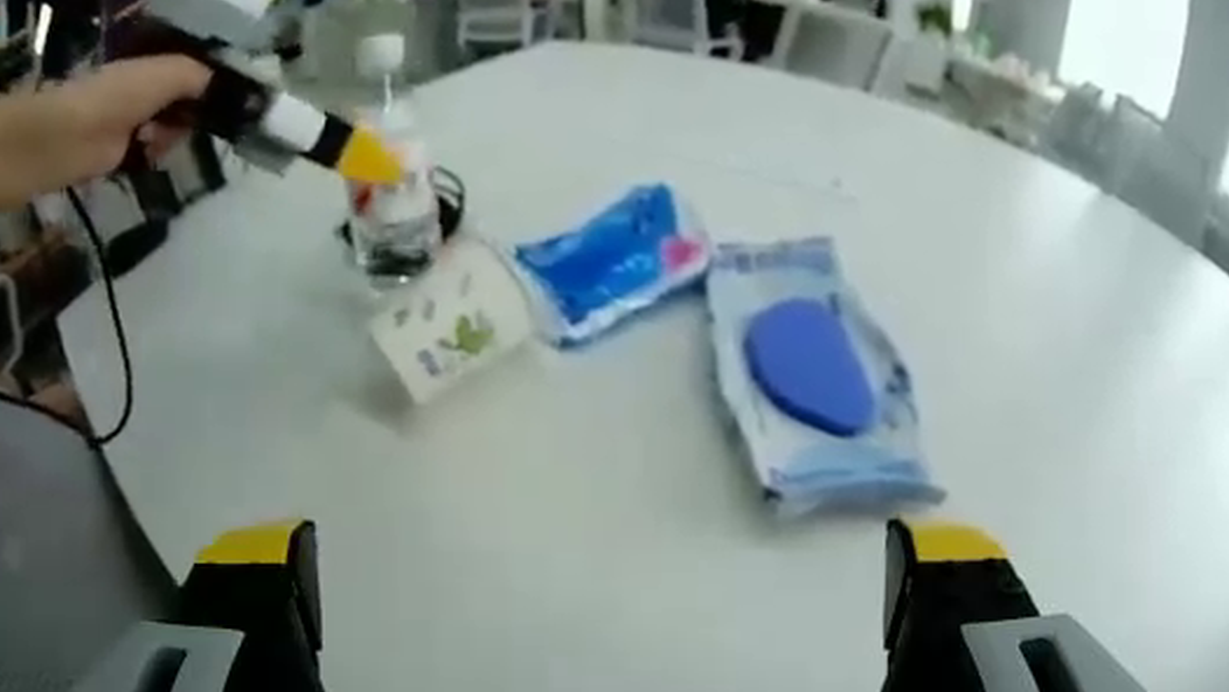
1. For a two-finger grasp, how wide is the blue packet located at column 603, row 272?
About 0.071 m, judging by the image.
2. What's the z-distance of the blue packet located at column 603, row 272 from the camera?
The blue packet located at column 603, row 272 sits about 0.331 m away.
